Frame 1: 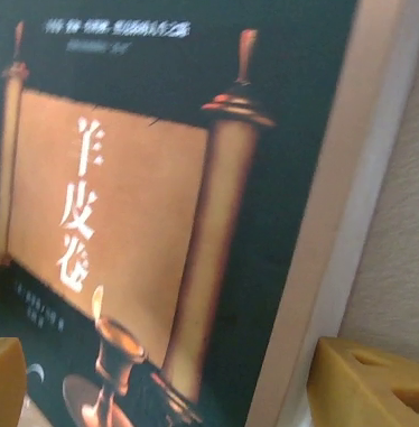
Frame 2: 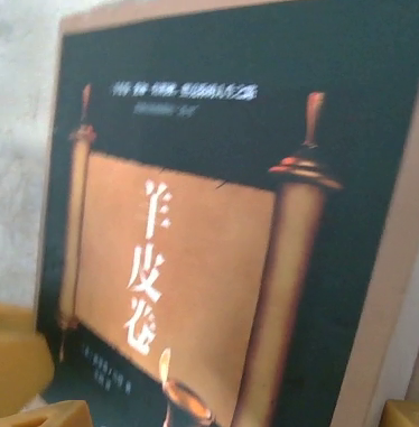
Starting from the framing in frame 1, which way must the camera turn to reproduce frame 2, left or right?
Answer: left
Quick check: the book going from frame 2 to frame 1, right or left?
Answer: left
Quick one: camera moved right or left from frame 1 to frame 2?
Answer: left
